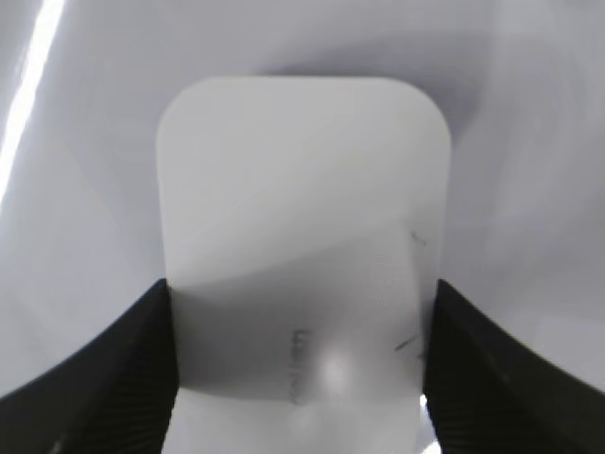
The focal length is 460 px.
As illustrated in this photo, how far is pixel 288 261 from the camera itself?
0.334ft

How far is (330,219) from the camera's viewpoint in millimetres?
99

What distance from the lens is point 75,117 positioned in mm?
141

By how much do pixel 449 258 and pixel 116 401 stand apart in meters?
0.100

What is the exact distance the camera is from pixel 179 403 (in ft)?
0.370

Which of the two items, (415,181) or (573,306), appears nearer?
(415,181)

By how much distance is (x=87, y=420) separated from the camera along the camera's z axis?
0.063 meters

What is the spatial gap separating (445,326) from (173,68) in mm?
98

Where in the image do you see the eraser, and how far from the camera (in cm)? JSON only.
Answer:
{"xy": [302, 237], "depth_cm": 10.0}

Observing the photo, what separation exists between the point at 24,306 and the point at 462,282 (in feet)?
0.502

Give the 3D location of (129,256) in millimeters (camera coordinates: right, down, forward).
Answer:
(-59, 16, 156)

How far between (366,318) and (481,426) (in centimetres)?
3.2

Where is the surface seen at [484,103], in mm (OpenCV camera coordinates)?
(47, -28, 123)

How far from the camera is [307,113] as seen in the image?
0.094m

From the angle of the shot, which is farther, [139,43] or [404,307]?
[139,43]

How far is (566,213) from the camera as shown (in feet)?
0.426

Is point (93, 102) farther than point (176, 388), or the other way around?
point (93, 102)

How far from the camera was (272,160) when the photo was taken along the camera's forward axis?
96 mm
